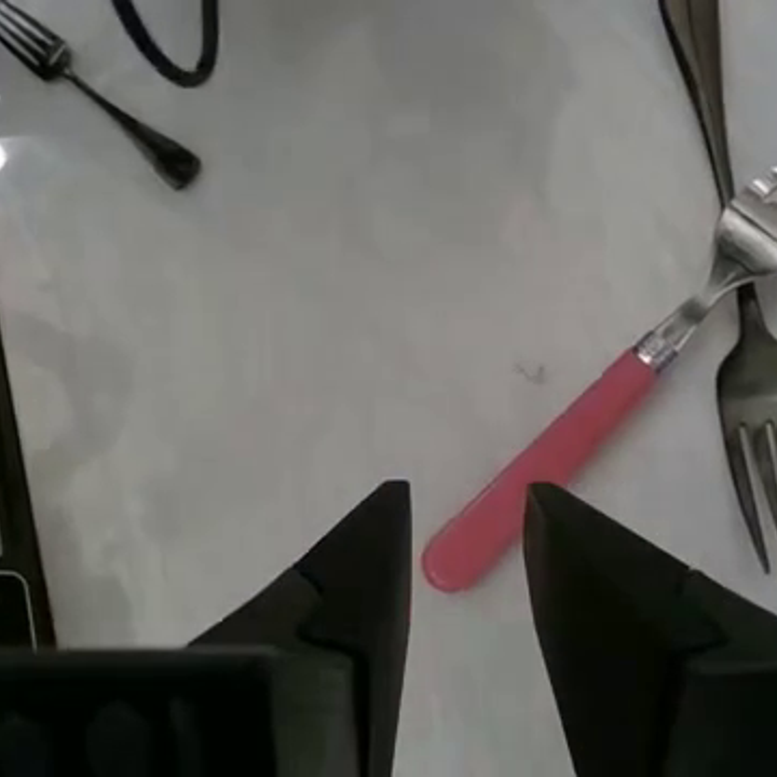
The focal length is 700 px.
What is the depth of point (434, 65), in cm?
28.9
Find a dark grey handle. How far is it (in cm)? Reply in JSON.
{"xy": [171, 158], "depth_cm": 33.7}
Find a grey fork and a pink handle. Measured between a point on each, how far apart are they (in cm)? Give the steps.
Grey fork: at (37, 46), depth: about 40.8 cm
Pink handle: at (478, 536), depth: about 22.9 cm
Gap in the image plane: about 34.7 cm
Depth gap = 40.8 - 22.9 = 17.9 cm
Total distance = sqrt(gap in the image plane^2 + depth gap^2) = sqrt(34.7^2 + 17.9^2) = 39.0 cm
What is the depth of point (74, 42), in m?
0.409
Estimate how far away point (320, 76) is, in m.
0.315
